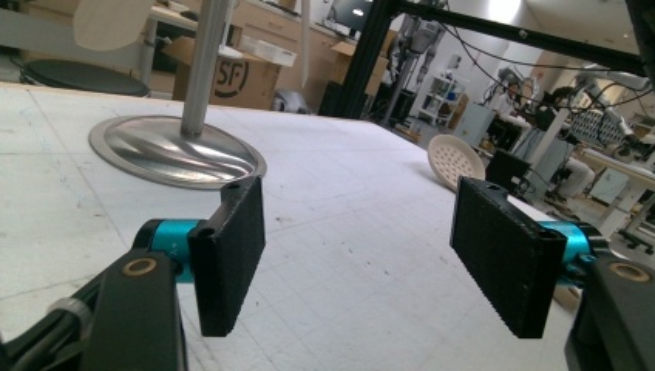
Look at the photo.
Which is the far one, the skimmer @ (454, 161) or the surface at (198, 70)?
the skimmer @ (454, 161)
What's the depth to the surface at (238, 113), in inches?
18.3 inches
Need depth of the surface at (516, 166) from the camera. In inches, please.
108.3 inches
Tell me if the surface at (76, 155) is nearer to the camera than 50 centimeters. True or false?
true
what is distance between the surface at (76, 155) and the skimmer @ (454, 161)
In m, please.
0.478 meters
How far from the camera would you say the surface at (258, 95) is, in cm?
196.1 centimeters
